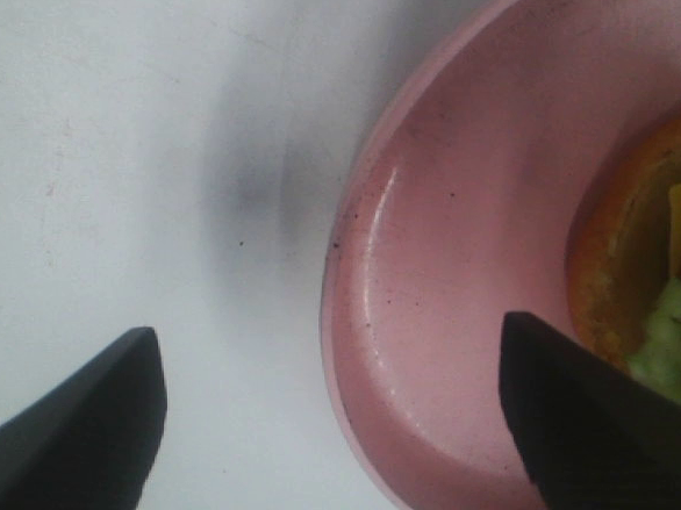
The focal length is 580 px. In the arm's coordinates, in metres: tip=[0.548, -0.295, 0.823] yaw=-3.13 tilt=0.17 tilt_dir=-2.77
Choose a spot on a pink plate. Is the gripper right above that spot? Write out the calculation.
Pink plate: at (478, 167)
Where the gripper would land: (291, 262)
Offset right in the picture: about 0.050 m
Offset up in the picture: about 0.030 m
Picture right, in the arm's axes = (cos(yaw), sin(yaw)) = (cos(-3.13), sin(-3.13)) = (-1.000, -0.012)
Picture up, in the arm's axes = (-sin(yaw), cos(yaw)) = (0.012, -1.000)
Move = offset right * picture right + offset up * picture up = 0.050 * (-1.000, -0.012) + 0.030 * (0.012, -1.000) = (-0.050, -0.031) m
Goal = tip + move = (0.548, -0.295) + (-0.050, -0.031) = (0.498, -0.326) m
Length of the move = sqrt((-0.050)^2 + (-0.031)^2) = 0.059 m
Lined up (within 0.02 m)? 0.059 >= 0.02, so no
